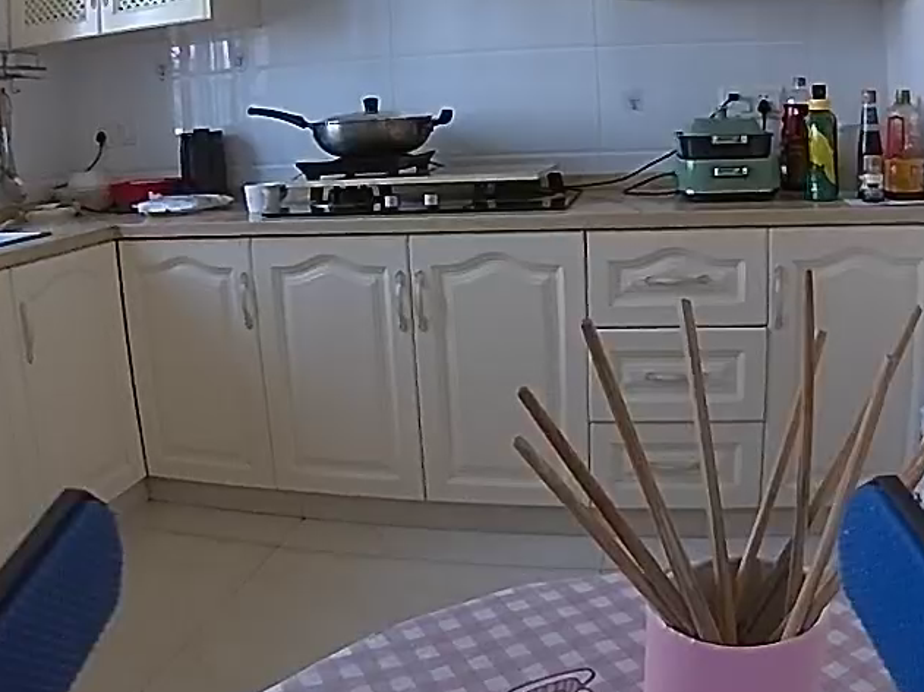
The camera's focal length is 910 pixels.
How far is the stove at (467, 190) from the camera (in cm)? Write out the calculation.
Real size ≈ 71.1 cm
Edge pixels: (289, 190), (571, 190)
Apparent size = 571 − 289 = 282 px
Distance from the camera = focal length × real size / apparent size = 910 × 71.1 / 282 = 229.4 cm
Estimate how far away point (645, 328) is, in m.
1.963
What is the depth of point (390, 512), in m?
2.167
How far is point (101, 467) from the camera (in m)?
2.093
